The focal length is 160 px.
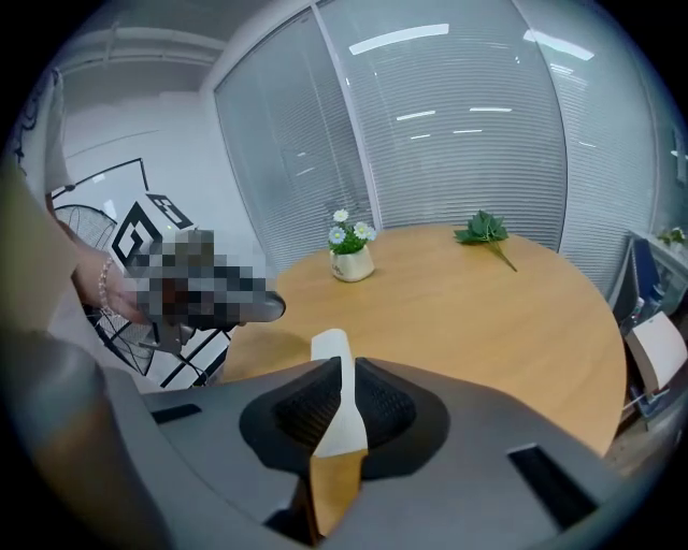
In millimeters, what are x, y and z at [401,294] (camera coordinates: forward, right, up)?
(350, 124, -39)

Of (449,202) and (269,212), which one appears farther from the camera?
(269,212)

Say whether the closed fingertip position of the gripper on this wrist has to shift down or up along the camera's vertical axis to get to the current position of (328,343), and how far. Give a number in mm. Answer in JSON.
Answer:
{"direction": "down", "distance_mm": 50}

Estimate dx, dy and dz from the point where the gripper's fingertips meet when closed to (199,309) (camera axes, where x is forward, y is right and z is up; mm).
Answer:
(20, -138, 21)

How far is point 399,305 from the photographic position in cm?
32.2

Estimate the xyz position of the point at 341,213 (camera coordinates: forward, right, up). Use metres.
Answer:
(0.412, -0.012, 0.169)

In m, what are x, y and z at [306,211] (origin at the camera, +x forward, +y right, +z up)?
(1.124, -0.286, 0.485)

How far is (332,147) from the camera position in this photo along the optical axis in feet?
2.706

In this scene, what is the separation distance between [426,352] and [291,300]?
1.187 feet

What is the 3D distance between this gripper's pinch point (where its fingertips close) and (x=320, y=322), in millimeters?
237

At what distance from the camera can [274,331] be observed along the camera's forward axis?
342mm

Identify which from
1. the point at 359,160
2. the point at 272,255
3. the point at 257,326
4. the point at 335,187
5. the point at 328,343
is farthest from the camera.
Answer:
the point at 272,255

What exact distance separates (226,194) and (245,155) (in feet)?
1.516

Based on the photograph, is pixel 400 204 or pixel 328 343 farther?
pixel 400 204

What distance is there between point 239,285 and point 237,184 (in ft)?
5.472

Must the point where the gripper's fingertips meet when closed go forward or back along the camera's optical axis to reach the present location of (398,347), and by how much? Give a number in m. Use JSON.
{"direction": "forward", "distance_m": 0.130}

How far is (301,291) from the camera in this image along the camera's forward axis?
18.84 inches

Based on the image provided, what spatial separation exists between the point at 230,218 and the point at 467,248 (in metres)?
1.906

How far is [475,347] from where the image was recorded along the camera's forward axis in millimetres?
191

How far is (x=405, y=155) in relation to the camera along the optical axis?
2.304ft

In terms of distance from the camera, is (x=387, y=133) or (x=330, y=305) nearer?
(x=330, y=305)

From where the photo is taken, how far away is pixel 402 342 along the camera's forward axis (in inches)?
9.59

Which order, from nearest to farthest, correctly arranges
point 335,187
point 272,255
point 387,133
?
point 387,133, point 335,187, point 272,255

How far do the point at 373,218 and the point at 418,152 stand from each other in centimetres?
44.6

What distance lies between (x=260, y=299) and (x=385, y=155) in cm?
94.2

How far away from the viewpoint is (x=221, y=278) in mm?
150

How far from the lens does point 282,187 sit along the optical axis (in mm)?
1097
